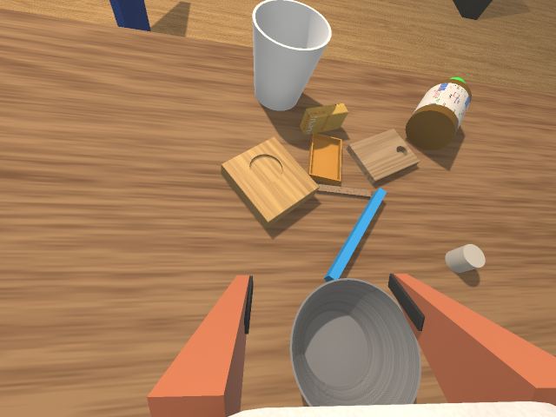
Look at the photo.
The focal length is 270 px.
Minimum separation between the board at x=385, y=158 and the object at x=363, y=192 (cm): 1.3 centimeters
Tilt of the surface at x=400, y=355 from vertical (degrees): 26 degrees
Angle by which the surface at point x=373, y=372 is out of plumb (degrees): 31 degrees
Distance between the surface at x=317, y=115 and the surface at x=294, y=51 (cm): 7.7 centimeters
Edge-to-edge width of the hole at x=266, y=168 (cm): 3.7 centimeters
